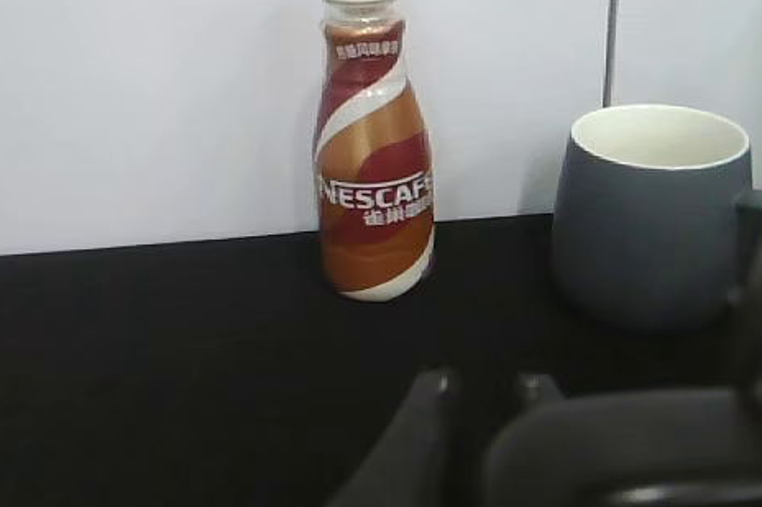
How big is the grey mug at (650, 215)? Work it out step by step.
Actual span ≈ 8.1 cm
Edges: (557, 193), (738, 236)
Span in pixels = √((738 - 557)² + (236 - 193)²) = 186 px
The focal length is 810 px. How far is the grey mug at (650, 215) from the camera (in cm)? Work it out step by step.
Distance from the camera = focal length × actual span / span in pixels = 810 × 8.1 / 186 = 35.3 cm
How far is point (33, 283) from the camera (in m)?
0.416
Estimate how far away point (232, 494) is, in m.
0.284
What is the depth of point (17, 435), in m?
0.313
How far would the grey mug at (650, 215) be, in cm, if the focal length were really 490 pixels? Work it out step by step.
Distance from the camera = focal length × actual span / span in pixels = 490 × 8.1 / 186 = 21.3 cm
